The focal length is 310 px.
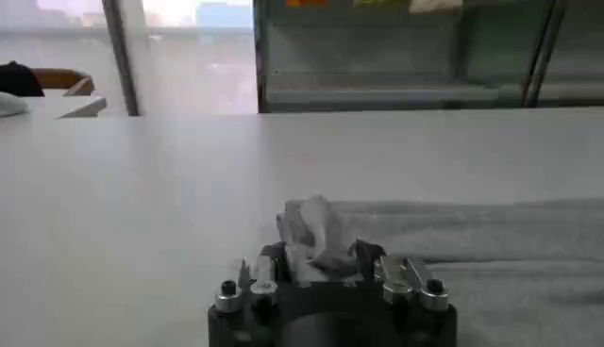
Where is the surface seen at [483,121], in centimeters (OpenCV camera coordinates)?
(32.9, -10.3, 56.4)

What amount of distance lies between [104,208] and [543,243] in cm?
37.2

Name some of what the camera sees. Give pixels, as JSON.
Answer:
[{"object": "grey T-shirt", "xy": [320, 235]}]

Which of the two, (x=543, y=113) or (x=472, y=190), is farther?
(x=543, y=113)

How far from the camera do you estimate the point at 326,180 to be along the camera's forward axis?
34.2cm

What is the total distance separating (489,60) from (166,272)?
1491 millimetres

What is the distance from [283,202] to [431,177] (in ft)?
0.564

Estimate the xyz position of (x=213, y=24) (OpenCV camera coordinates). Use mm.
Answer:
(-435, -744, 1511)

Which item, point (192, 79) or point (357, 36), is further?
point (192, 79)

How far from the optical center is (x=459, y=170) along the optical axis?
36.7cm

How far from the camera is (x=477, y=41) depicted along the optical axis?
4.417 feet

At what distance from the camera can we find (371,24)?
1379 mm

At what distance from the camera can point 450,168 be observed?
37.3 cm

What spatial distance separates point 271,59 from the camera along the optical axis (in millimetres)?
1406

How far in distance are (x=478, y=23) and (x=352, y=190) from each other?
4.613ft

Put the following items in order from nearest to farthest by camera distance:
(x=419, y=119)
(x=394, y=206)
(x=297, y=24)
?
(x=394, y=206)
(x=419, y=119)
(x=297, y=24)

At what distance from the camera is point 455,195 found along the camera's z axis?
0.312 m

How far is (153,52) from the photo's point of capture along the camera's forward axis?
1556mm
